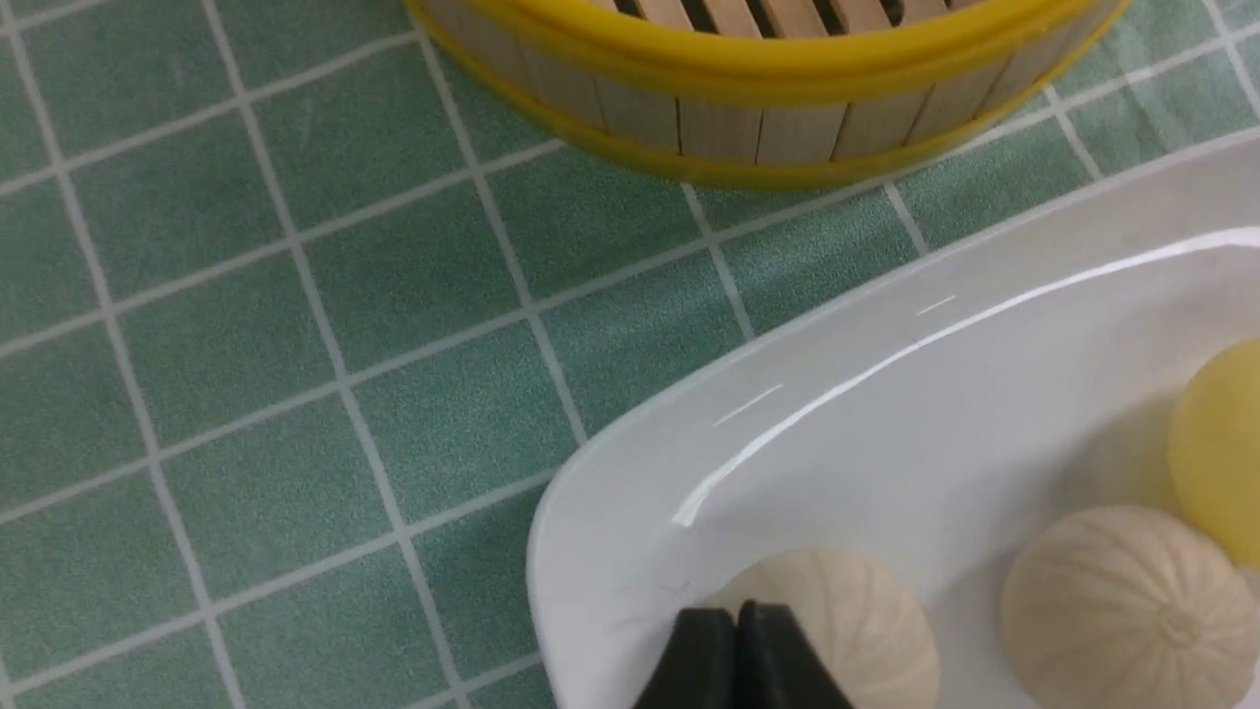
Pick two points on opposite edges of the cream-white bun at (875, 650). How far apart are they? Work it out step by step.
Actual size ≈ 4.7 cm
Opposite edges: (762, 562), (937, 699)
Size in pixels = √((937 − 762)² + (699 − 562)²) = 222 px
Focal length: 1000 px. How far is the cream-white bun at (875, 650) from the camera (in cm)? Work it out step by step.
Distance from the camera = focal length × actual size ÷ size in pixels = 1000 × 4.7 ÷ 222 = 21.2 cm
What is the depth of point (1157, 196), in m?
0.240
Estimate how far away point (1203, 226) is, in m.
0.242
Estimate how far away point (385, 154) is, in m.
0.256
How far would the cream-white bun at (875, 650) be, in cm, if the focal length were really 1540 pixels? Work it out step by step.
Distance from the camera = focal length × actual size ÷ size in pixels = 1540 × 4.7 ÷ 222 = 32.6 cm
